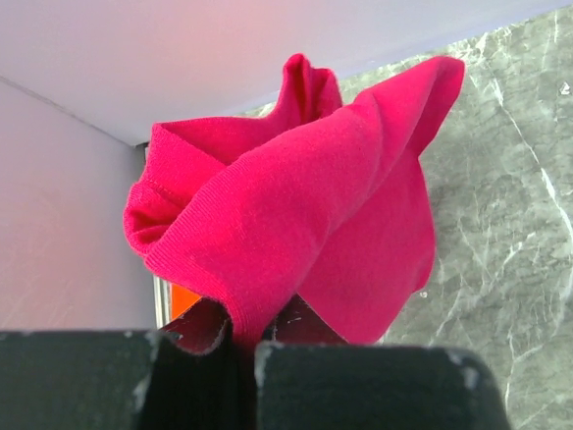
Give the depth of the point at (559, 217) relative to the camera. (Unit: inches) 14.8
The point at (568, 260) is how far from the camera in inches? 14.5
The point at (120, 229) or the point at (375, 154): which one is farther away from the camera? point at (120, 229)
